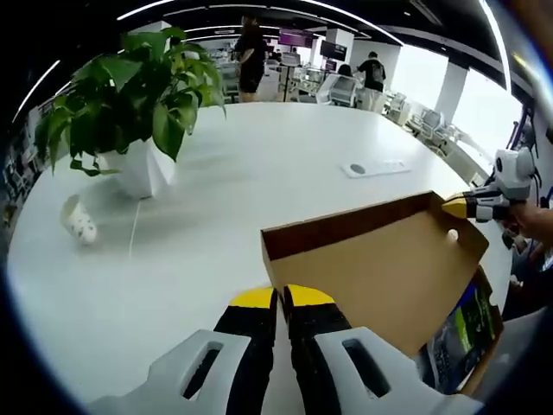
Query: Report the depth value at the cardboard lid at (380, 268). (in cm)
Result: 17.7
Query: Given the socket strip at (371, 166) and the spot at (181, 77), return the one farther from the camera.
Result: socket strip at (371, 166)
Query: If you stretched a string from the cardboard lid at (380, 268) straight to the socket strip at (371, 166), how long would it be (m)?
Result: 0.347
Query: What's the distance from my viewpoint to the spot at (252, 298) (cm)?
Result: 9.1
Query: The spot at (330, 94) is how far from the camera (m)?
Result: 2.491
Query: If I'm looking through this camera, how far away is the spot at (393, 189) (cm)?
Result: 38.5
